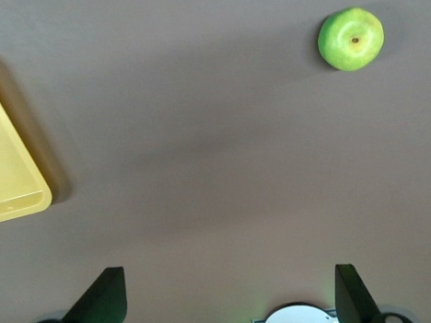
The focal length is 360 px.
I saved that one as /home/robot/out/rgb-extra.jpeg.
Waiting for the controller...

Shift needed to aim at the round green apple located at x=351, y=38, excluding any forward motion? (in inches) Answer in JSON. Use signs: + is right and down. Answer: {"right_in": 5.2, "down_in": -6.1}
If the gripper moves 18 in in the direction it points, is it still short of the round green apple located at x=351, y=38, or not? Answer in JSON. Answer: {"value": false}
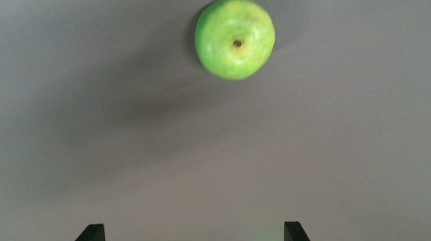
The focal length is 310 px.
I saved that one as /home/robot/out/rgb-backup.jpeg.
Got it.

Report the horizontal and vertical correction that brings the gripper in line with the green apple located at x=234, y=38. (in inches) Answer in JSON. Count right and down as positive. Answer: {"right_in": 1.2, "down_in": -4.7}
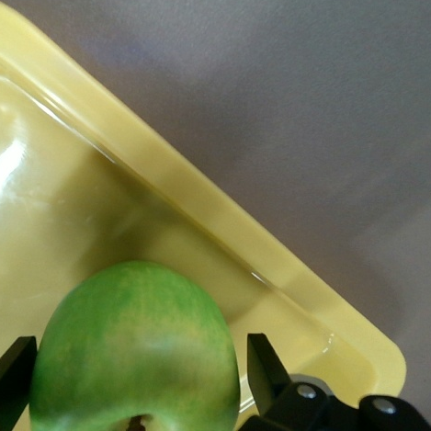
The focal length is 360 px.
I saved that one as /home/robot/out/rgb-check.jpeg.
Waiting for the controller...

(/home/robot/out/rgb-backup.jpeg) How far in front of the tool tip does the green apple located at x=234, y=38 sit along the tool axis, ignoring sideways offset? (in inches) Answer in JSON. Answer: {"value_in": 5.3}
